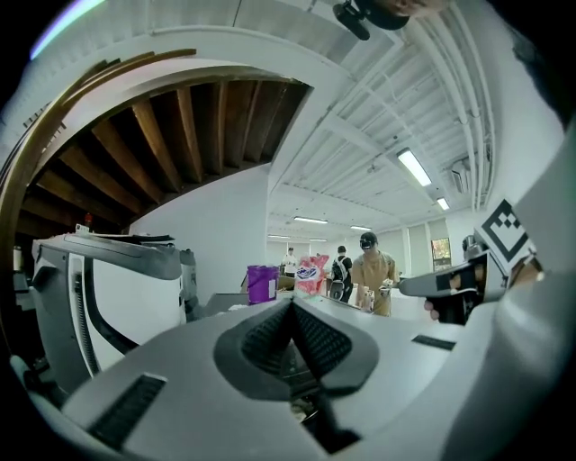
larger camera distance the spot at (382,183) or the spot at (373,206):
The spot at (373,206).
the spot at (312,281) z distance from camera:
0.6 m.
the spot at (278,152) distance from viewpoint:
1.6 m.
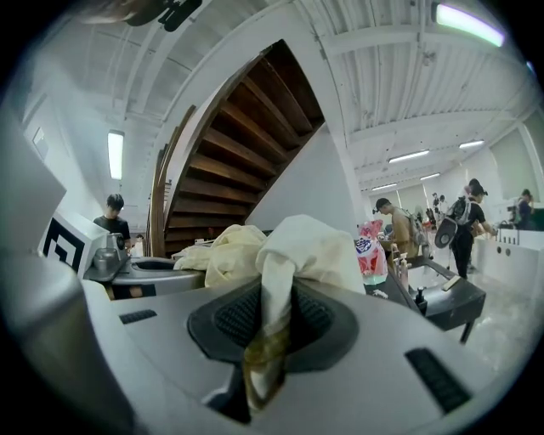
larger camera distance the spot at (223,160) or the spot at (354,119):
The spot at (354,119).
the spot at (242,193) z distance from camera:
1.8 m.
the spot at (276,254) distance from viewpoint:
0.1 m.
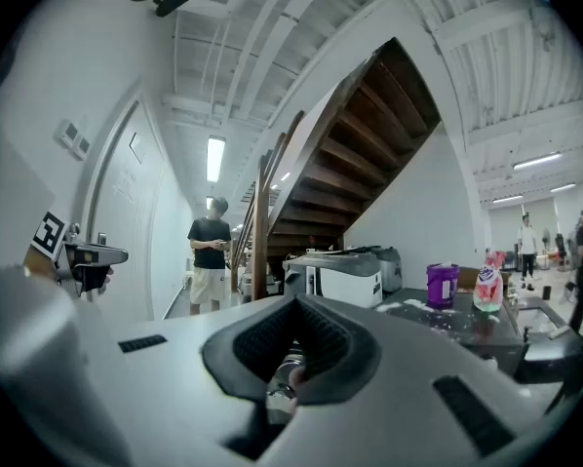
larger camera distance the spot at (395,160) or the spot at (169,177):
The spot at (169,177).
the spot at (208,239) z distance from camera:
1.5 m.
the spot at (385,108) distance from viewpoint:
0.9 m.
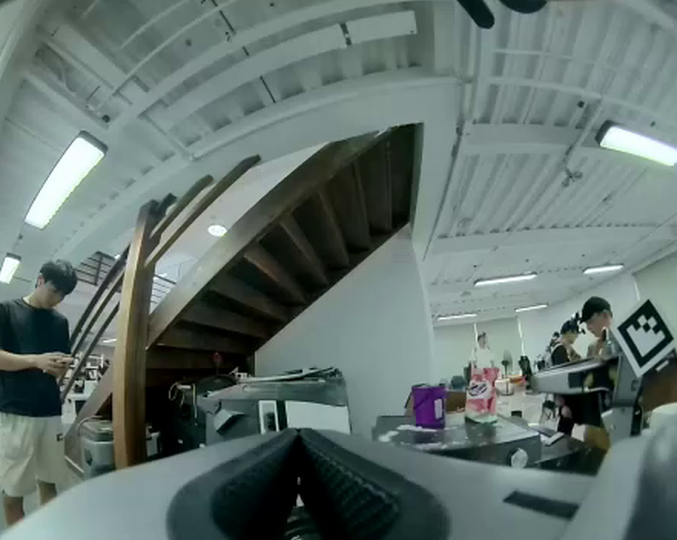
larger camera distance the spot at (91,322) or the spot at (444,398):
The spot at (91,322).
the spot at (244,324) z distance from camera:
1.8 m.
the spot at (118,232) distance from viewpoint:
1.6 m.
